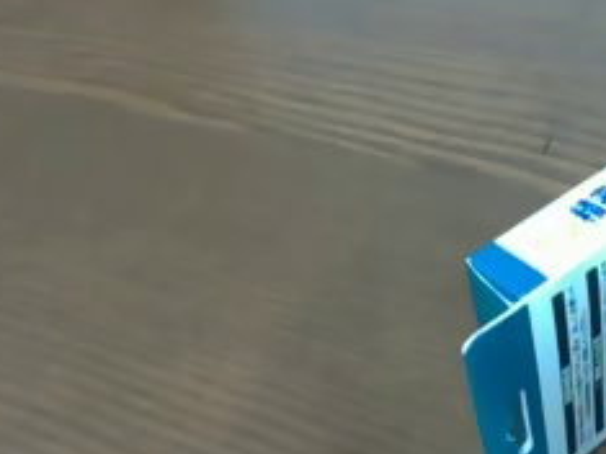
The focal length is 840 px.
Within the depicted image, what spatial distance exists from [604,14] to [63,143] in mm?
259

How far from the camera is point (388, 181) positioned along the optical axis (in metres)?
0.337

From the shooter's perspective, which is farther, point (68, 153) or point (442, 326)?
point (68, 153)

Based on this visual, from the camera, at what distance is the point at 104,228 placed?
1.162 feet

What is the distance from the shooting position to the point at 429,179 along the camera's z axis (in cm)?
33.3

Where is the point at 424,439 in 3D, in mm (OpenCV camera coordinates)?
(37, 64, 249)

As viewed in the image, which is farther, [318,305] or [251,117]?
[251,117]

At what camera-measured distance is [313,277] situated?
1.012 feet

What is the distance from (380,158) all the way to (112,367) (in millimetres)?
131

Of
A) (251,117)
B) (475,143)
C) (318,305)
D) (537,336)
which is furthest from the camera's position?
(251,117)

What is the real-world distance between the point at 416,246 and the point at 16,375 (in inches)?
5.64

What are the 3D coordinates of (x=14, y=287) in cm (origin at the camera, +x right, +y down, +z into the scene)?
(-10.4, 2.3, 34.0)

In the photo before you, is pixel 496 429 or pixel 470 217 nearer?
pixel 496 429

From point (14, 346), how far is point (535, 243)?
20.2 centimetres

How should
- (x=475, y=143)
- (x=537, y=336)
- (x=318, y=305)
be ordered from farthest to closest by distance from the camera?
(x=475, y=143), (x=318, y=305), (x=537, y=336)

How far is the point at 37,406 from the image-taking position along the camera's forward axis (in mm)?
296

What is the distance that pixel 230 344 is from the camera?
0.296 meters

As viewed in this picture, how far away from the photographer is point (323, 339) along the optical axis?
287mm

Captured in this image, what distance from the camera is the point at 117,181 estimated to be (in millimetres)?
375

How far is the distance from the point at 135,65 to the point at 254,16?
0.065 metres

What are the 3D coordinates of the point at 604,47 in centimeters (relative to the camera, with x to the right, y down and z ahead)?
(13.9, -8.4, 37.2)

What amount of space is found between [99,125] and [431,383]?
0.217 meters

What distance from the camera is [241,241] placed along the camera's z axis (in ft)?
1.087
